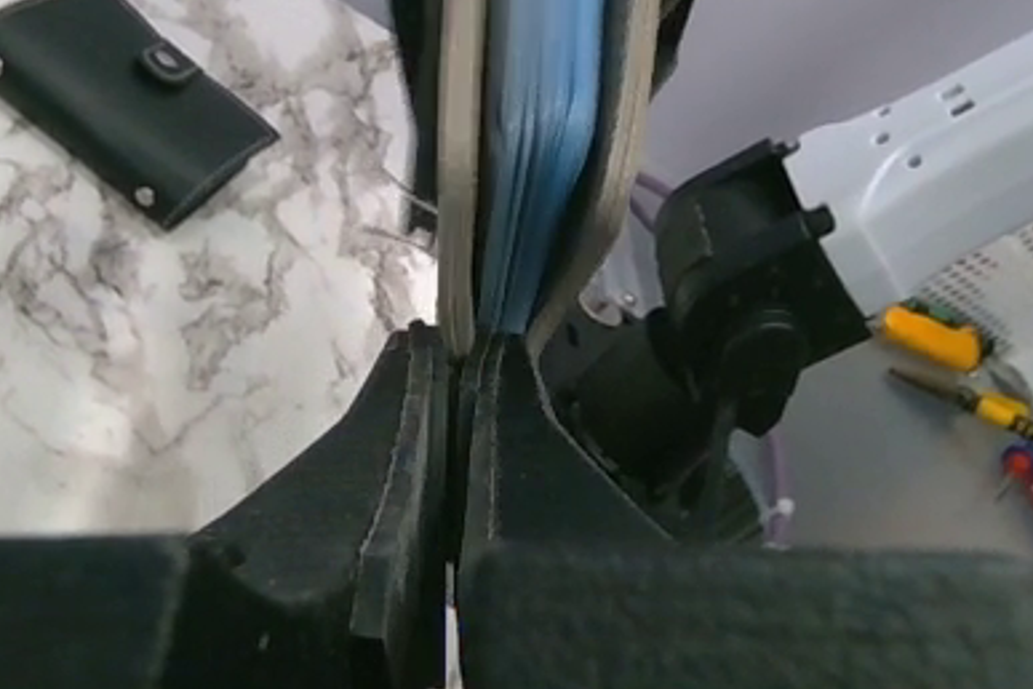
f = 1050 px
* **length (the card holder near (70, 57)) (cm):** 11
